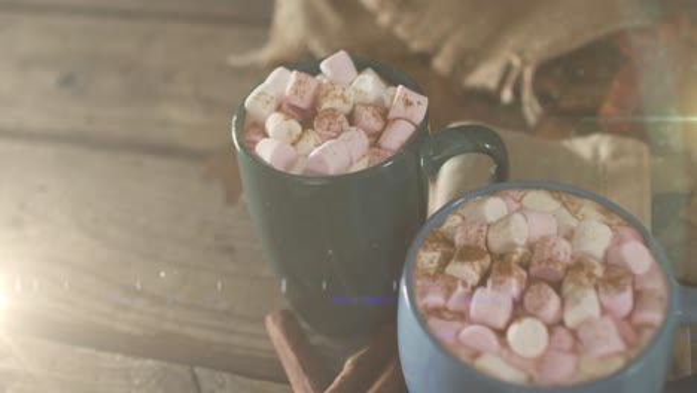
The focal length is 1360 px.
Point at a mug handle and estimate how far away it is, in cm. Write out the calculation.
Location: (463, 146)
Edges: (422, 148), (507, 151)
Span in the image = √((507 − 422)² + (151 − 148)²) = 85 px
Actual span ≈ 3.7 cm
Distance = focal length × actual span ÷ span in the image = 1360 × 3.7 ÷ 85 = 59.2 cm
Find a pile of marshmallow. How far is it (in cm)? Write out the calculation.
Location: (539, 288)
Edges: (417, 270), (664, 308)
Span in the image = √((664 − 417)² + (308 − 270)²) = 250 px
Actual span ≈ 9.6 cm
Distance = focal length × actual span ÷ span in the image = 1360 × 9.6 ÷ 250 = 52.2 cm
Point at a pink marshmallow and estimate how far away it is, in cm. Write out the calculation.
Location: (617, 292)
Edges: (612, 270), (620, 317)
Span in the image = √((620 − 612)² + (317 − 270)²) = 48 px
Actual span ≈ 1.8 cm
Distance = focal length × actual span ÷ span in the image = 1360 × 1.8 ÷ 48 = 51.0 cm
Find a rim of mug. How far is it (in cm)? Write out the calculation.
Location: (343, 176)
Edges: (233, 142), (429, 106)
Span in the image = √((429 − 233)² + (142 − 106)²) = 199 px
Actual span ≈ 8.6 cm
Distance = focal length × actual span ÷ span in the image = 1360 × 8.6 ÷ 199 = 58.8 cm
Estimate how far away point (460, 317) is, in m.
0.52
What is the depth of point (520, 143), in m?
0.68
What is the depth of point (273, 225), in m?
0.60
